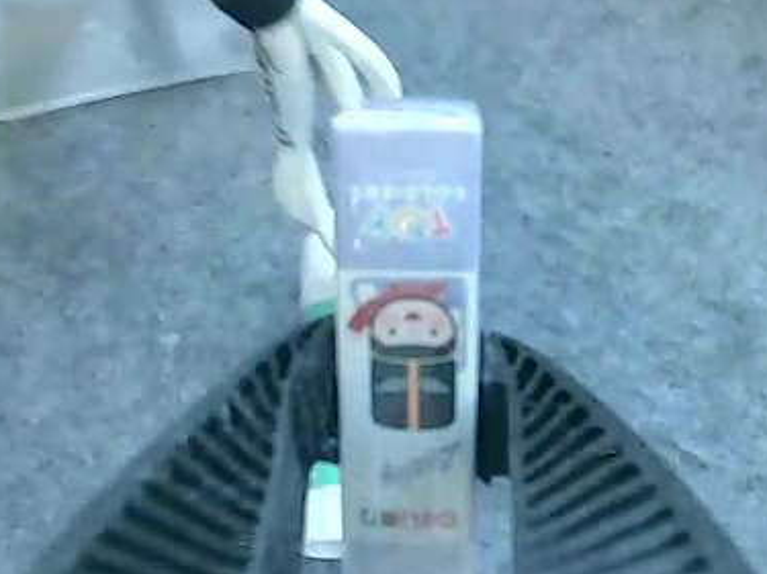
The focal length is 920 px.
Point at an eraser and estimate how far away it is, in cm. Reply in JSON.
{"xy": [405, 266], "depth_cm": 10.9}
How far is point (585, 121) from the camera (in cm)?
27.8
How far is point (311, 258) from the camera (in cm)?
26.2
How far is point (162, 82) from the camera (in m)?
0.296
